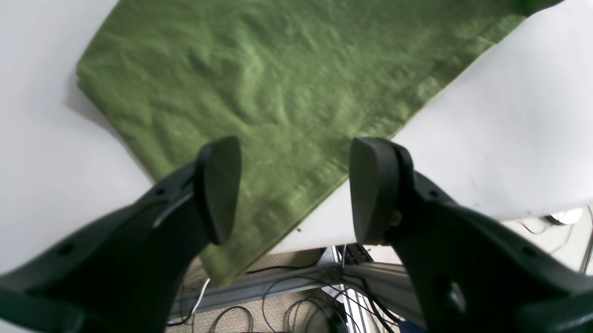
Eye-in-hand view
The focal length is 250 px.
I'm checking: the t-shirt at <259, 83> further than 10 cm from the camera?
yes
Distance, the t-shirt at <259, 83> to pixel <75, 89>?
about 12.5 cm
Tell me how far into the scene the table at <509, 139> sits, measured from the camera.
about 18.1 cm
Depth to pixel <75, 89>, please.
about 16.9 cm
